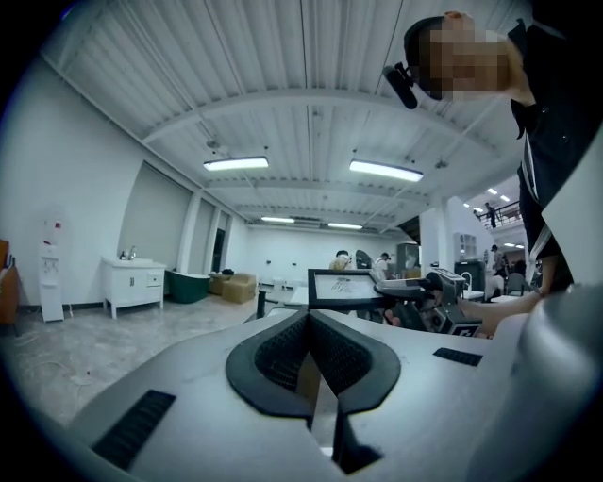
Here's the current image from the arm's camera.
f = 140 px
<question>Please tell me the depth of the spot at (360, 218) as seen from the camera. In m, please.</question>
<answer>Approximately 4.45m.</answer>
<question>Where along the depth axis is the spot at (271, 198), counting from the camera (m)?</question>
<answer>I'd estimate 4.04m.</answer>
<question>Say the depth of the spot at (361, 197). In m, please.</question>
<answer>Estimated at 3.46m.</answer>
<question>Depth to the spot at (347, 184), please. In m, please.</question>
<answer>The spot at (347, 184) sits about 2.91m away.</answer>
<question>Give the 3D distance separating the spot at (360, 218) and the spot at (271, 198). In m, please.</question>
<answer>2.92m</answer>
